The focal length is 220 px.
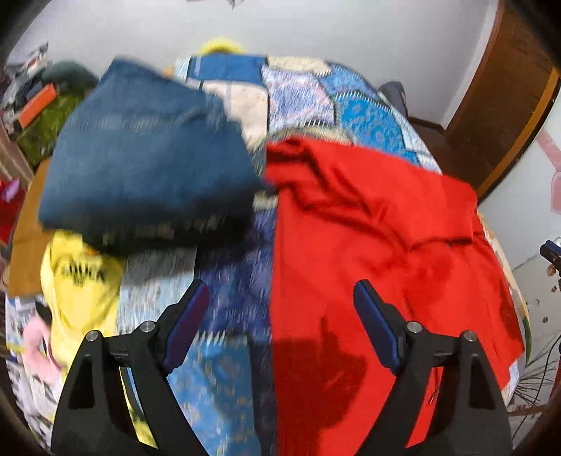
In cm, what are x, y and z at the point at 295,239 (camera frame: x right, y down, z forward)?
(1.8, 1.5, 25.4)

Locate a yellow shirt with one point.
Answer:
[77, 281]

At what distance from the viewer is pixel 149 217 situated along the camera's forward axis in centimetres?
16.0

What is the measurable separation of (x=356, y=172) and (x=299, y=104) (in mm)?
317

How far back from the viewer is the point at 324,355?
17.6cm

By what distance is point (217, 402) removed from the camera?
18.4 cm

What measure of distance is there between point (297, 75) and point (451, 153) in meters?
1.81

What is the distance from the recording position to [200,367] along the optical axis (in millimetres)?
209

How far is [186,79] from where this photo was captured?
0.39 meters

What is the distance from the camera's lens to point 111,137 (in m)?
0.16

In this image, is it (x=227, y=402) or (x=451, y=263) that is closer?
(x=227, y=402)

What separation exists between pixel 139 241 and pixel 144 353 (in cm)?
23.4

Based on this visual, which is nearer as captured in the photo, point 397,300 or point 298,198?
point 397,300

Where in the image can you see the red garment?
[368,246]

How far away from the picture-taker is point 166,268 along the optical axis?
0.28m

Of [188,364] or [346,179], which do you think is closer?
[188,364]

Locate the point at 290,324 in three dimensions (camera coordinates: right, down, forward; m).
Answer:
(0.010, 0.097, 0.197)

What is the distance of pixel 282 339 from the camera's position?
0.19 meters

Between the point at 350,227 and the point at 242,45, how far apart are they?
1298 mm

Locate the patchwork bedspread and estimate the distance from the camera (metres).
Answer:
(224, 368), 0.210 metres
